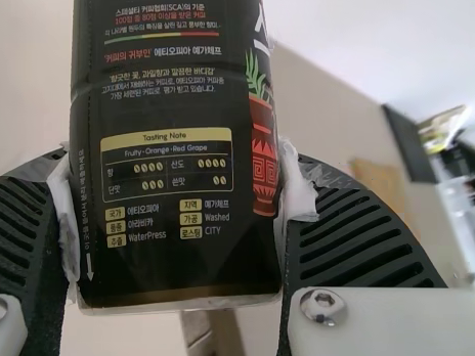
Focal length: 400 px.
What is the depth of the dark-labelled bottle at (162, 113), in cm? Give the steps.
Real size ≈ 5.3 cm
Opposite edges: (70, 118), (274, 107)
Size in the image = √((274 - 70)² + (118 - 107)²) = 204 px
Depth = focal length · real size / size in the image = 400 · 5.3 / 204 = 10.4 cm
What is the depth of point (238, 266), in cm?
9.4
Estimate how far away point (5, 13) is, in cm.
25.9
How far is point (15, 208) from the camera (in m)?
0.091
